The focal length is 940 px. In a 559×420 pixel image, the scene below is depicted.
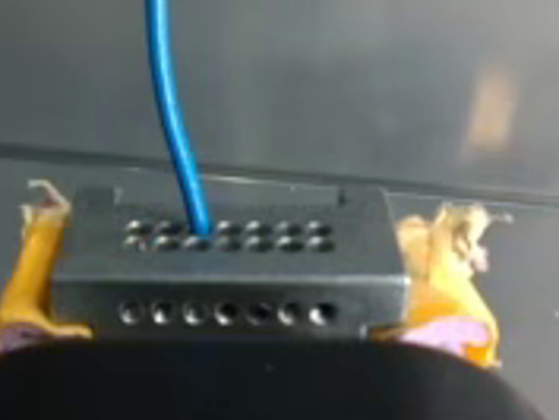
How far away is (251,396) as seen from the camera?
8.2 cm

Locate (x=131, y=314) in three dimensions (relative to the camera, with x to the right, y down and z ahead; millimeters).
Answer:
(-18, 12, 112)

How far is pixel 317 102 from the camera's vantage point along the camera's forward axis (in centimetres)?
23.5

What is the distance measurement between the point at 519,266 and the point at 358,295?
0.133 m

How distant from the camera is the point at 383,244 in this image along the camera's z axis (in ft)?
0.382

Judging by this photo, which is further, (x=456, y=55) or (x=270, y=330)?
(x=456, y=55)

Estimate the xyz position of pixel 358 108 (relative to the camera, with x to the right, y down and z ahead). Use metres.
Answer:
(0.019, -0.025, 0.233)

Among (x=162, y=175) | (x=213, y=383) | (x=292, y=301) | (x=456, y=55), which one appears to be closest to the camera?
(x=213, y=383)

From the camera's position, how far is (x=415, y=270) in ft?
0.398

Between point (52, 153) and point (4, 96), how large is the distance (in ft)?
0.066

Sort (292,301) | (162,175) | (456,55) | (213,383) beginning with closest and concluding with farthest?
1. (213,383)
2. (292,301)
3. (456,55)
4. (162,175)

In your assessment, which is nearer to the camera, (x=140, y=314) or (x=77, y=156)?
(x=140, y=314)

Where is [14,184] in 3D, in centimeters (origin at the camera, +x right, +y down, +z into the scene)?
(-7.4, -0.7, 26.0)

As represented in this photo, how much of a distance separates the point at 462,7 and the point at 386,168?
4.2 centimetres

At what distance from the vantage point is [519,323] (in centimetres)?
23.9

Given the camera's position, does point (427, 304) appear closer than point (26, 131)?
Yes

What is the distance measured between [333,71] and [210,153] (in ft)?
0.127

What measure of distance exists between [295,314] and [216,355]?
2.9 centimetres

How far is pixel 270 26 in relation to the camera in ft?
0.761

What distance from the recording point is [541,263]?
23.4 cm

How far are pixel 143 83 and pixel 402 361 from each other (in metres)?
0.170

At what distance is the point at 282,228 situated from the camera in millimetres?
119

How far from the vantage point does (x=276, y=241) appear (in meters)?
0.117
